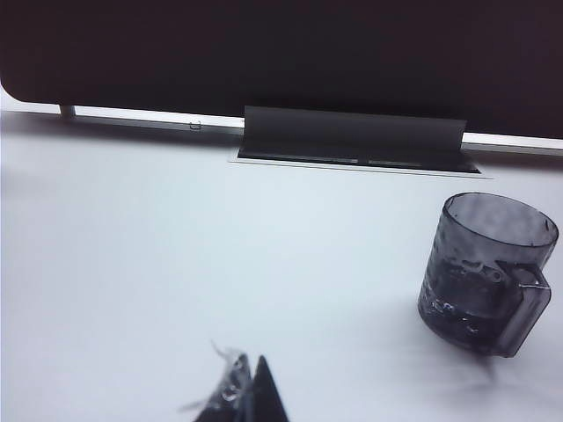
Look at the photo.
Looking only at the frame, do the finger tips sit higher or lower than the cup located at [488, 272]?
Lower
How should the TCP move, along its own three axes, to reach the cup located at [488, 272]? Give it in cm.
Right 14.2 cm, down 8.7 cm and forward 15.4 cm
